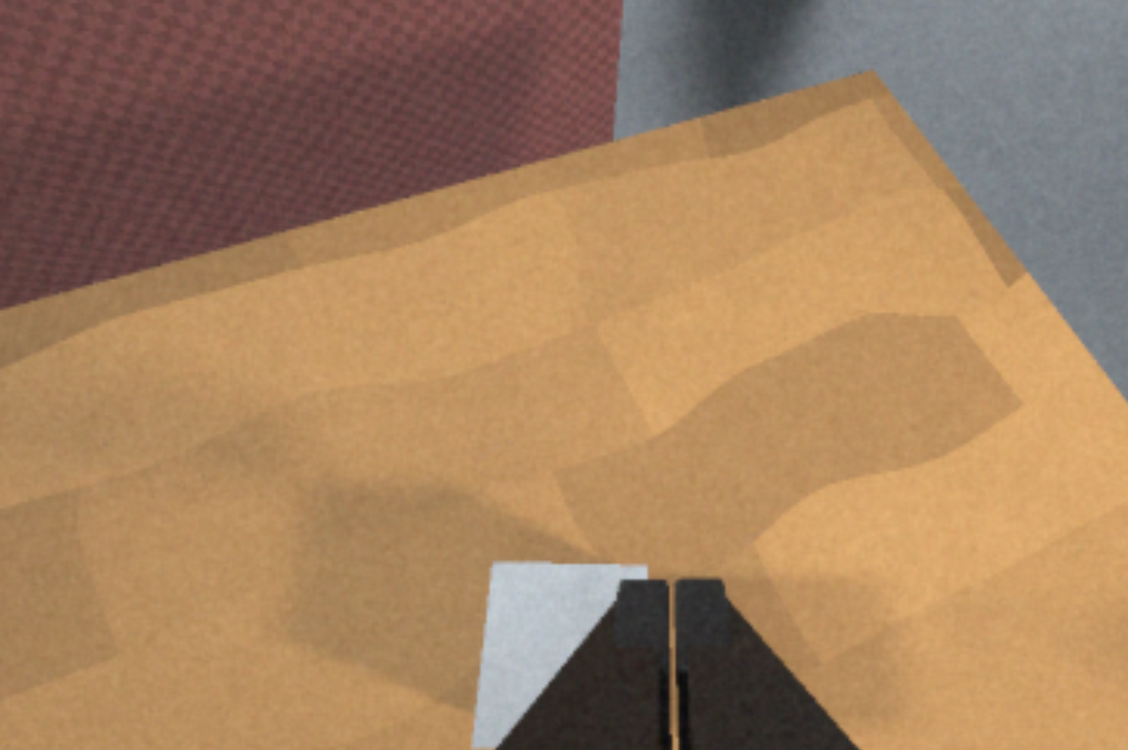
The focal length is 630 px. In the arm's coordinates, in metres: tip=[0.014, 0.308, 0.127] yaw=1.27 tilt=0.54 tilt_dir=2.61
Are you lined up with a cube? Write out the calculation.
Cube: at (537, 633)
Spot straight below the gripper: (639, 620)
Gap right in the picture ≈ -0.031 m
Gap up in the picture ≈ -0.002 m
Picture right, in the arm's axes = (cos(yaw), sin(yaw)) = (cos(1.27), sin(1.27)) = (0.296, 0.955)
Picture up, in the arm's axes = (-sin(yaw), cos(yaw)) = (-0.955, 0.296)
Move = gap right × picture right + gap up × picture up = -0.031 × (0.296, 0.955) + (-0.002) × (-0.955, 0.296) = (-0.007, -0.030) m
Target = tip + move = (0.014, 0.308) + (-0.007, -0.030) = (0.007, 0.278) m
Length of the move = √((-0.007)² + (-0.030)²) = 0.031 m
Lined up (within 0.02 m)? 0.031 ≥ 0.02, so no
